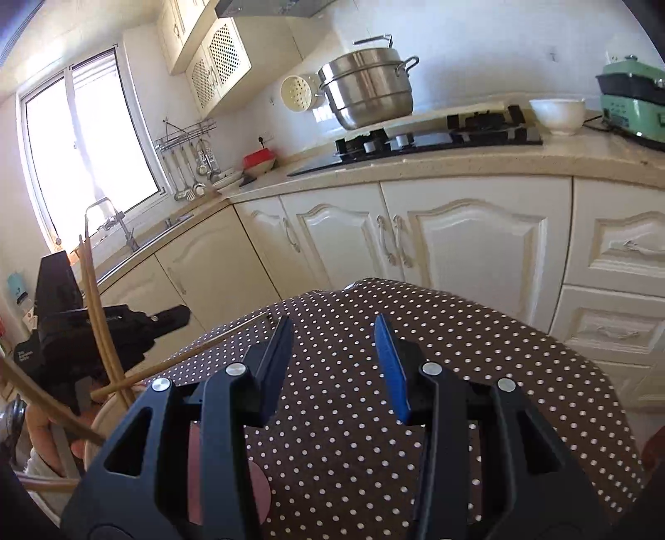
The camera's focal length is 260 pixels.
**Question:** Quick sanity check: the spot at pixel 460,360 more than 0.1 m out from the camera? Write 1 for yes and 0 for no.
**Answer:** 1

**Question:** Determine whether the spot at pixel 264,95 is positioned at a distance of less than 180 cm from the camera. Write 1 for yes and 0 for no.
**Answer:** 1

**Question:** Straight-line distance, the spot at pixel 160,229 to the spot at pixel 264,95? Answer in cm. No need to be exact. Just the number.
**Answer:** 109

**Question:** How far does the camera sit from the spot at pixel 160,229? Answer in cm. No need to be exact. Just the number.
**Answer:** 134

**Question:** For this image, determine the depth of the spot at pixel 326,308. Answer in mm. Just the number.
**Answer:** 305

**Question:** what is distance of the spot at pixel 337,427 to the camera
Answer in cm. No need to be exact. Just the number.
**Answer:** 17

